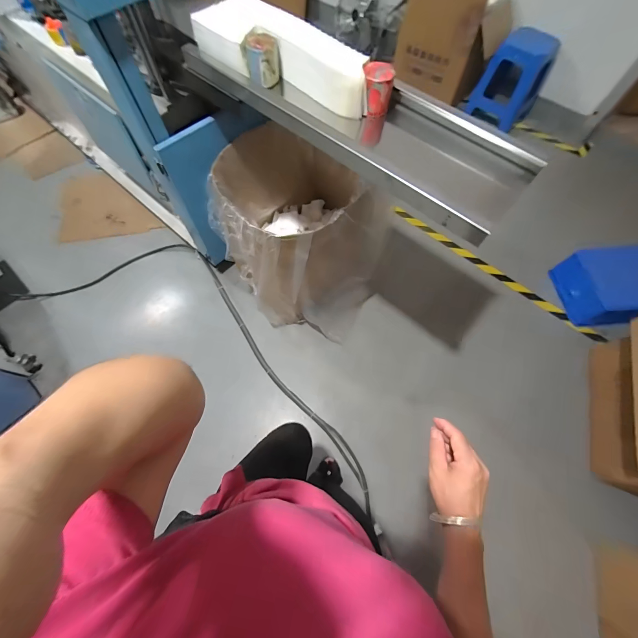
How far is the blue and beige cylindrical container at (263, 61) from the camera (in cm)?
82.5
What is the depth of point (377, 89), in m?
0.744
